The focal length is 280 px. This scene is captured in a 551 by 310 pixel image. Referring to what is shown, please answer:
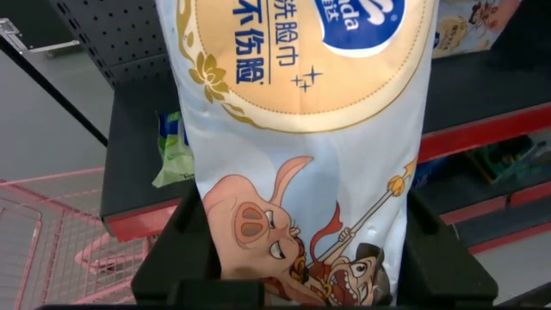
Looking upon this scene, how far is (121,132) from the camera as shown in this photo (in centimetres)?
48.8

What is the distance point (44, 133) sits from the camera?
6.199 ft

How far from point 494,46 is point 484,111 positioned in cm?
18.0

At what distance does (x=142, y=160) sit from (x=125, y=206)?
3.10 inches

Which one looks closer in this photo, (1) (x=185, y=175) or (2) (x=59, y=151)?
(1) (x=185, y=175)

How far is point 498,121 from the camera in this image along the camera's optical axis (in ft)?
1.397

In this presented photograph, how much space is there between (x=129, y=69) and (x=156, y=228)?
12.96 inches

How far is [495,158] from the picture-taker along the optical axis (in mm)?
792

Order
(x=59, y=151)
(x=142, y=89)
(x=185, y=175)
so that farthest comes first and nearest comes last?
(x=59, y=151) > (x=142, y=89) > (x=185, y=175)

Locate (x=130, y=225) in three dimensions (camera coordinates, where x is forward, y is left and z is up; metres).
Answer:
(0.395, 0.199, -0.093)

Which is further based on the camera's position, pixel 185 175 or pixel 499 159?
pixel 499 159

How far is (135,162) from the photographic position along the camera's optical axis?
0.441 meters

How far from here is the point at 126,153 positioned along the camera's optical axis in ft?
1.492

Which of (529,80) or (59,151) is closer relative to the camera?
(529,80)

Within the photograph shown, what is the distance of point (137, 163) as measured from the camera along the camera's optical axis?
0.440 meters

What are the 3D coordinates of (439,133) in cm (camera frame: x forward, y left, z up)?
(41.8, -24.6, 3.6)

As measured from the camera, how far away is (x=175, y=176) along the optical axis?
0.381 metres

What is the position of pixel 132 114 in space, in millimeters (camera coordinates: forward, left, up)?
(512, 255, 80)

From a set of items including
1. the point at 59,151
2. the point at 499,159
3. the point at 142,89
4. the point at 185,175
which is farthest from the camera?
the point at 59,151

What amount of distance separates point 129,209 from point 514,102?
59.3cm

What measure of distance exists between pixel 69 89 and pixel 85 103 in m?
0.241

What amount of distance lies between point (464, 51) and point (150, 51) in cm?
57.1

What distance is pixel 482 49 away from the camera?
1.655ft
